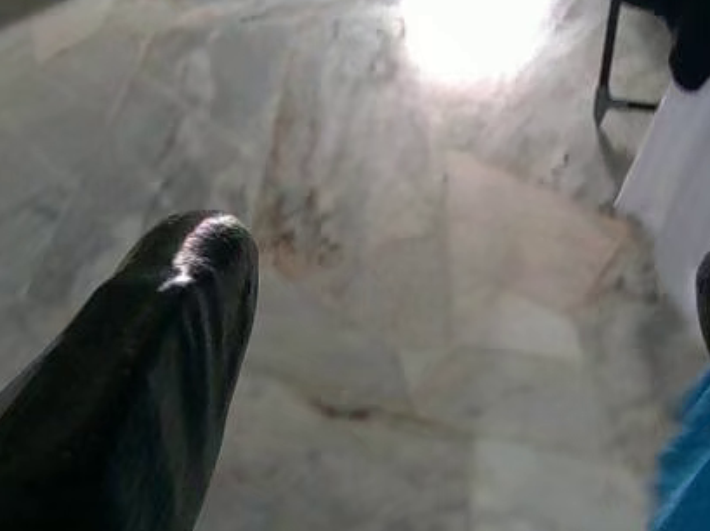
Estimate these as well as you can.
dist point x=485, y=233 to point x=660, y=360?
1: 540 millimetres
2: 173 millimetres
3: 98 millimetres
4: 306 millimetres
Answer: 4
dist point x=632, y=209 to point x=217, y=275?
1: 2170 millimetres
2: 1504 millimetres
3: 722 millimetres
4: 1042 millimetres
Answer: 4
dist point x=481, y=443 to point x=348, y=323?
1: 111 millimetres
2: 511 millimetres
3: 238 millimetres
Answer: 3
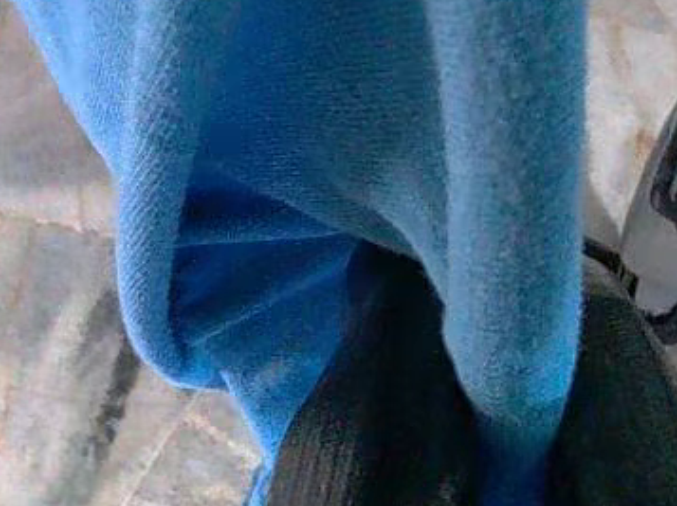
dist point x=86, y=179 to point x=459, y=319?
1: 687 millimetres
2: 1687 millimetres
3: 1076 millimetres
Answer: 1
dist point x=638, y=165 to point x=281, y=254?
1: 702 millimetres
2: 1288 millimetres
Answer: 1
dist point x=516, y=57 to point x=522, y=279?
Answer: 17 millimetres.
